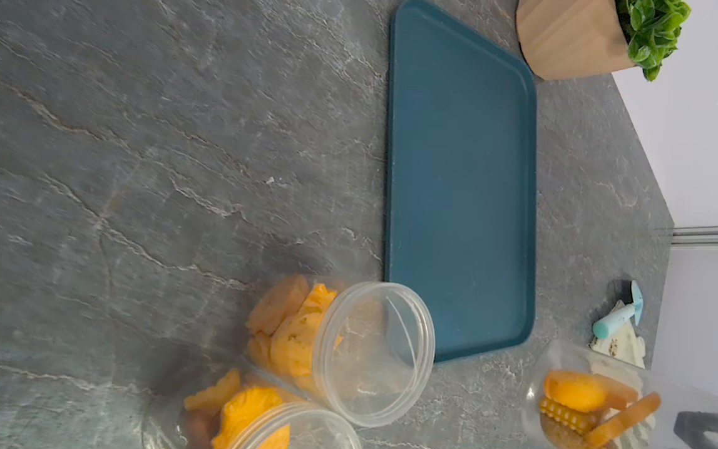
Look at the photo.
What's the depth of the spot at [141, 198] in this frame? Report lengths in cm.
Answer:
Somewhere near 25.8 centimetres.
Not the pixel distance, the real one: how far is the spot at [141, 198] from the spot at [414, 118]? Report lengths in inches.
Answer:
Around 8.5 inches.
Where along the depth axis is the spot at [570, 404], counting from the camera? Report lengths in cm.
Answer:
It's 21.3 centimetres away.
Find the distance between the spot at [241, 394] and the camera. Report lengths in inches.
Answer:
Estimated at 8.6 inches.
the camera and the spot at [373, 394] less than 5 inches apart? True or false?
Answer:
False.
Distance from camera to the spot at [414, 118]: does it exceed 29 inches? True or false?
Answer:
False.
